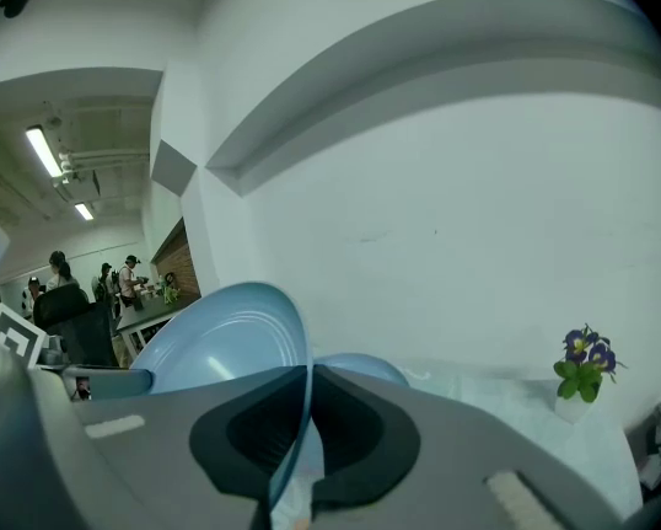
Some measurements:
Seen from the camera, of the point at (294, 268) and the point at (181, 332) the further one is the point at (294, 268).
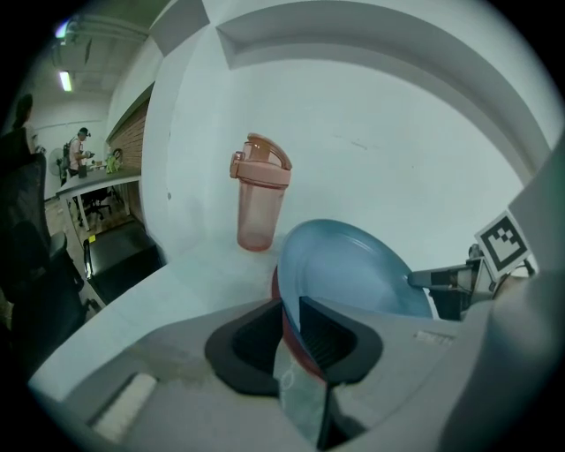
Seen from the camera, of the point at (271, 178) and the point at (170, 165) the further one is the point at (170, 165).
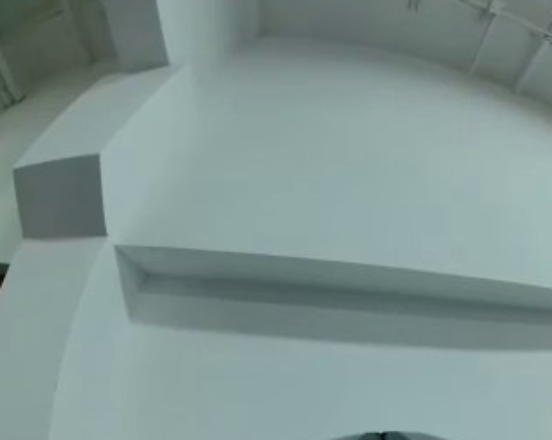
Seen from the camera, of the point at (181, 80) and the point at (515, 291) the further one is the point at (181, 80).
